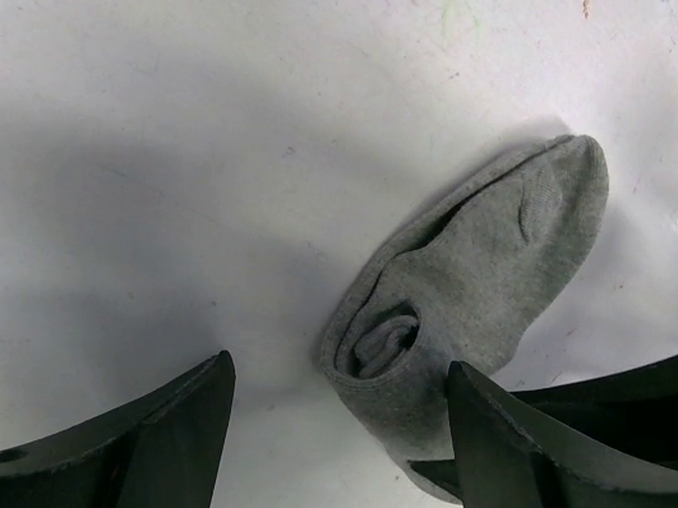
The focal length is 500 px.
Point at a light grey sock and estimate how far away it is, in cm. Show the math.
Pixel: (453, 290)
Opposite edges: (377, 436), (537, 144)
Apparent size = √((537 − 377)² + (436 − 144)²) = 333 px
Physical size ≈ 12.3 cm
Depth = focal length × physical size ÷ apparent size = 500 × 12.3 ÷ 333 = 18.5 cm
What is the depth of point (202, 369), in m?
0.129
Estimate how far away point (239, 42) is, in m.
0.122
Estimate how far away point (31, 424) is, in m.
0.130
